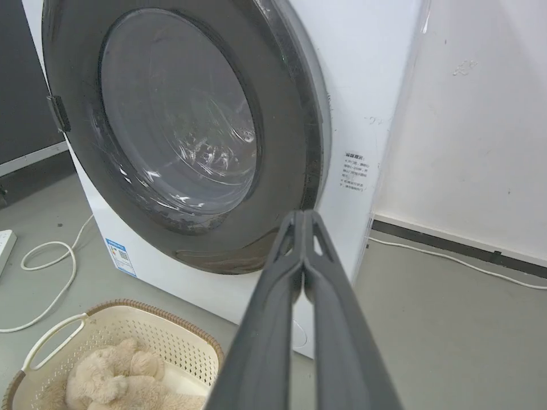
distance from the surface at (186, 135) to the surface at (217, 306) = 14.8 in
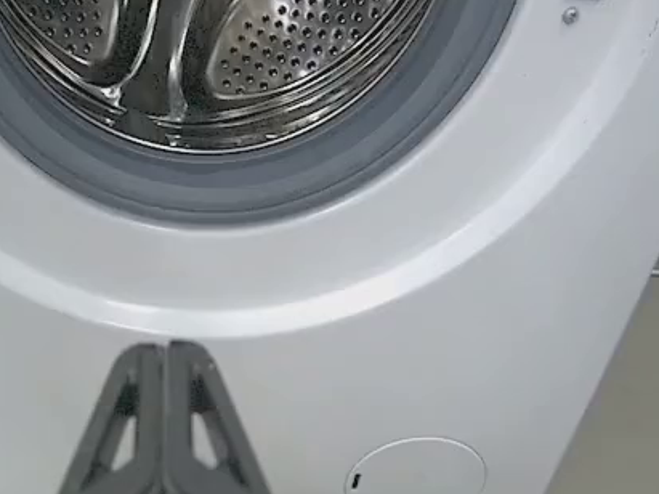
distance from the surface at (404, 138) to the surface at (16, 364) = 12.0 in
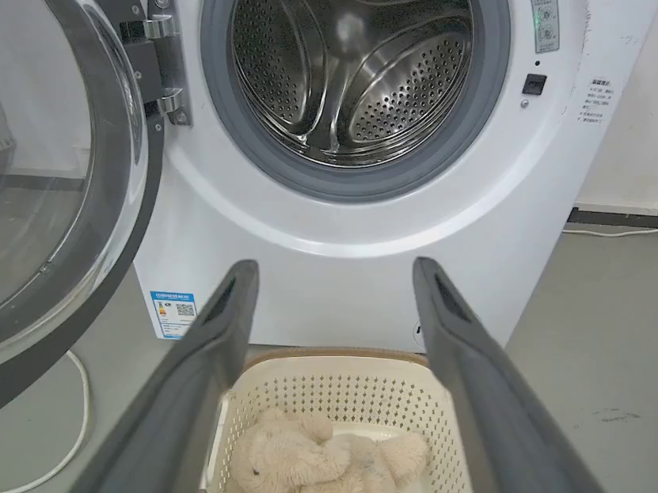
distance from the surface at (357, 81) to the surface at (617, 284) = 30.3 in
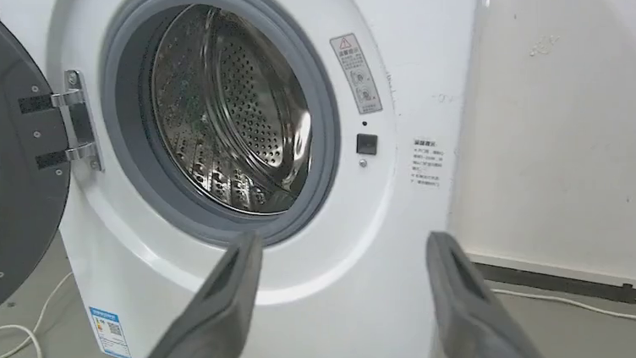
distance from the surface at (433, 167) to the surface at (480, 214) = 24.2 in
